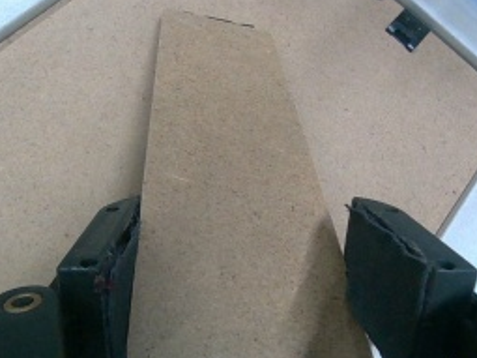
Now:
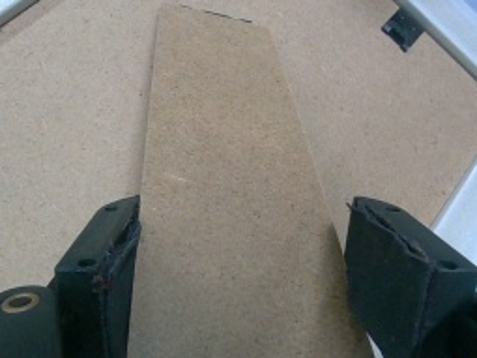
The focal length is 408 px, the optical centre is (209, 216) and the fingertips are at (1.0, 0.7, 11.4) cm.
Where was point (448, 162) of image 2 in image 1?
[458, 161]
